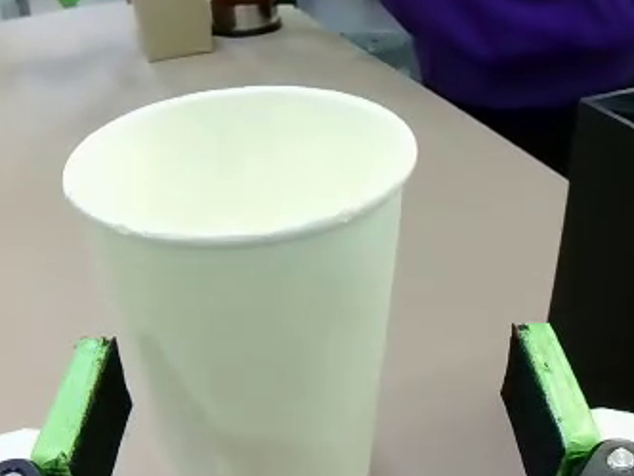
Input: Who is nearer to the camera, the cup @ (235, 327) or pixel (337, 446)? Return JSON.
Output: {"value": "cup @ (235, 327)"}
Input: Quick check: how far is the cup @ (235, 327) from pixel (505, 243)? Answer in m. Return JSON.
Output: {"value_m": 0.310}
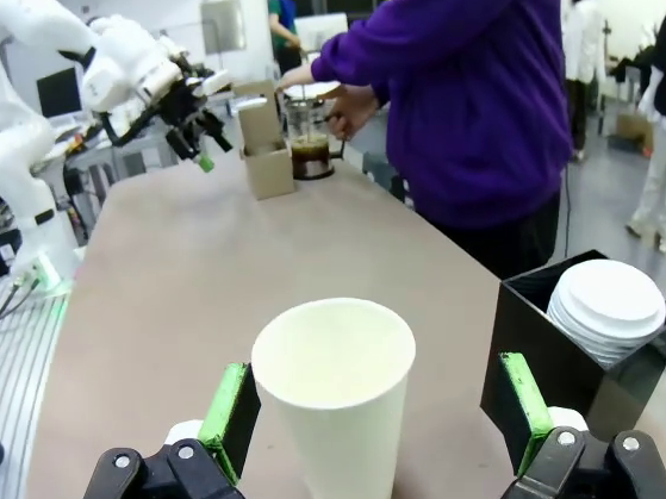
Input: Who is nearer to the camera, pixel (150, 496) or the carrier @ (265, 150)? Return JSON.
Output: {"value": "pixel (150, 496)"}
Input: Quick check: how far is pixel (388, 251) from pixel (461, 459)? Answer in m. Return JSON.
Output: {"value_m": 0.356}
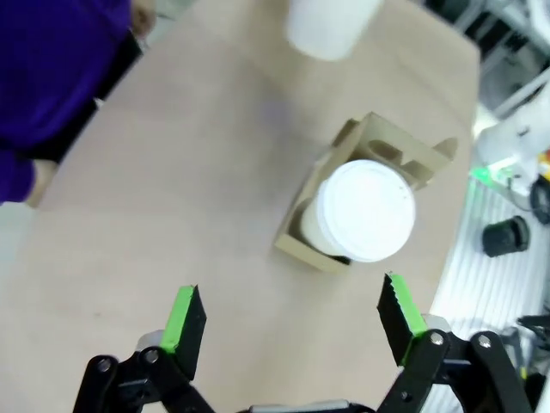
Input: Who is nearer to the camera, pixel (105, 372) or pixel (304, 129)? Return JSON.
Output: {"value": "pixel (105, 372)"}
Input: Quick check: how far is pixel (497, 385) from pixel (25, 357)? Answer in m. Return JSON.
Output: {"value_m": 0.545}
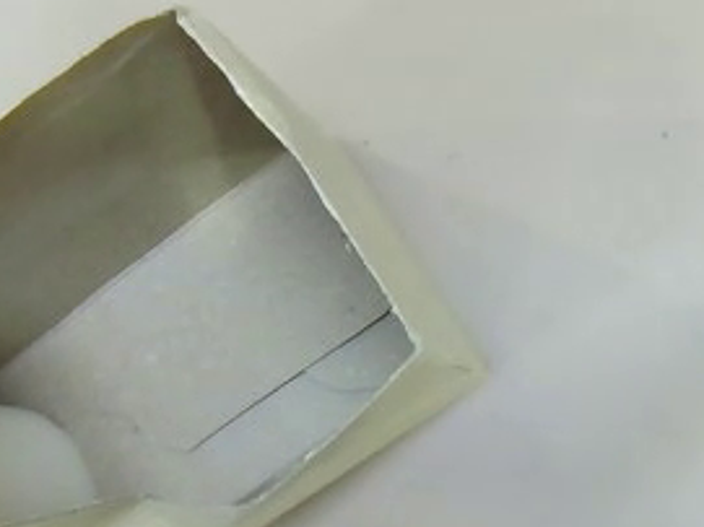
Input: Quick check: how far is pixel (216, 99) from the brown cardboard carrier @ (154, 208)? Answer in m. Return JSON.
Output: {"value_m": 0.044}
